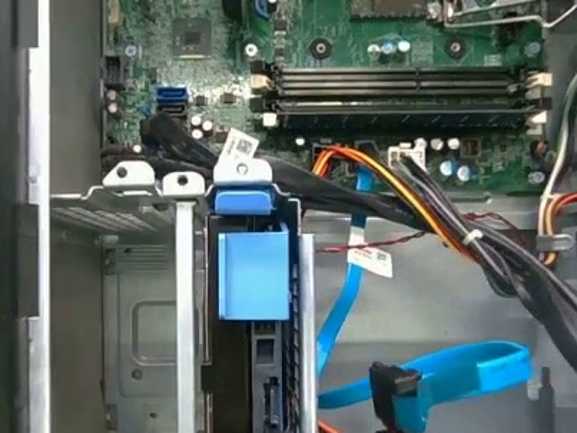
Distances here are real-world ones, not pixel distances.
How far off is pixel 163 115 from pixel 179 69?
0.213 feet

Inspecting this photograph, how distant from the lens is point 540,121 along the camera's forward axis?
306 millimetres

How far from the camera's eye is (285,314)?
16.9 cm

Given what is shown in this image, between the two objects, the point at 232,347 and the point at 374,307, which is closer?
the point at 232,347

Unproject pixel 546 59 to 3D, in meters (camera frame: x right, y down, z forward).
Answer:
(0.147, -0.089, 0.342)

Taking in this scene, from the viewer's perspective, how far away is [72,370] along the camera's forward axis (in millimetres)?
243

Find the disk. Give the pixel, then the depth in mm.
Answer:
(249,340), 172 mm

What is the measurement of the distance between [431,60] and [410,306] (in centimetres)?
13.8

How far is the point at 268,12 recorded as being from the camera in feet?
1.060

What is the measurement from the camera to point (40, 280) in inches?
6.11

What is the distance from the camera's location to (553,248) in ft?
0.961

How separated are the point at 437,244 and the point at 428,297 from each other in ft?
0.103

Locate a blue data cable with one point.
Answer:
(424, 373)

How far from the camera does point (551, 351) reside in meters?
0.273

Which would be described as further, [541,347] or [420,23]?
[420,23]

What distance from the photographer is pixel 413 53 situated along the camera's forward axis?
0.327 m

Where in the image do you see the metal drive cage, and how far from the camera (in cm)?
(186, 353), 16.8 cm

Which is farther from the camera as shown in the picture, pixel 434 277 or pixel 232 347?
pixel 434 277

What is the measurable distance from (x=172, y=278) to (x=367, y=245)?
117 millimetres

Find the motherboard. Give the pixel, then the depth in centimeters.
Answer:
(370, 39), 32.7 centimeters

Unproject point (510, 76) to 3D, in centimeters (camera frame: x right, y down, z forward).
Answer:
(12.0, -7.5, 32.2)
